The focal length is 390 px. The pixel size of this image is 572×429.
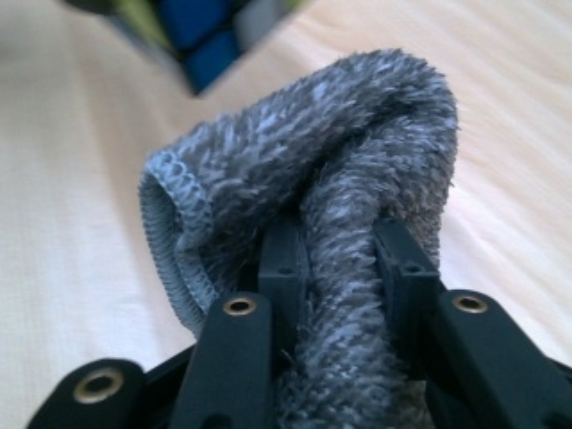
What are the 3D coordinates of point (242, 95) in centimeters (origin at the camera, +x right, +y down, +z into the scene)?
(-2.6, -7.2, 23.5)

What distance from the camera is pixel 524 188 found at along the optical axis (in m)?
0.196

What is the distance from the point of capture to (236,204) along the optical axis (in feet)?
0.290

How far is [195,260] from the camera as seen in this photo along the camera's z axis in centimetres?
9.1

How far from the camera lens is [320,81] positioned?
0.093 m

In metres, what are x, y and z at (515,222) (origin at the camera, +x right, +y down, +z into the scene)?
(0.112, 0.004, 0.185)

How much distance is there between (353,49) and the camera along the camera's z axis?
0.850 ft

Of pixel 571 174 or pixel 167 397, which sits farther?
pixel 571 174

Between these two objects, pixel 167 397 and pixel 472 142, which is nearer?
pixel 167 397

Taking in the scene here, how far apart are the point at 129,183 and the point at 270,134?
13.4 centimetres

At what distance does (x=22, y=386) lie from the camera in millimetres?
147

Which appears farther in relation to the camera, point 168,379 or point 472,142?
point 472,142

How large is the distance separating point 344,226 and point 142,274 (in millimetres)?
115

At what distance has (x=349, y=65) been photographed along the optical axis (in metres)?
0.095

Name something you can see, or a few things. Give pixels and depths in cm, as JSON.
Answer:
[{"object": "grey cloth", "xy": [340, 161], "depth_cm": 9.6}]

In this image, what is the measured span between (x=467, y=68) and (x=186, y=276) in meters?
0.237

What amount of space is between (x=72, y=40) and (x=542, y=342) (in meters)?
0.321

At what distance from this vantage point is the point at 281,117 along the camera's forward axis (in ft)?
0.295
